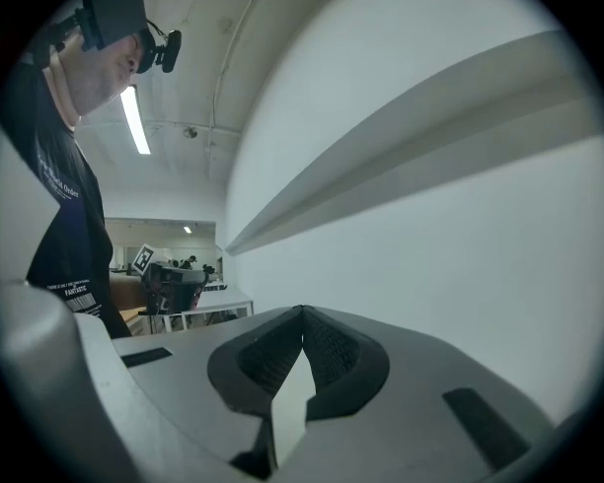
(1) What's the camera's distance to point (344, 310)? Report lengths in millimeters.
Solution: approx. 586 millimeters
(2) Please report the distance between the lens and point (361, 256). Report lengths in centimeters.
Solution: approx. 52.8 centimeters
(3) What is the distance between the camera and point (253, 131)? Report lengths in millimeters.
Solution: approx. 1278 millimeters
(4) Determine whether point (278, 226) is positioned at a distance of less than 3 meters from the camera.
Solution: yep
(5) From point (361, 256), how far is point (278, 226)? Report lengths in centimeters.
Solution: approx. 73.8 centimeters
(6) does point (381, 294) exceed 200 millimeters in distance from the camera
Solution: yep
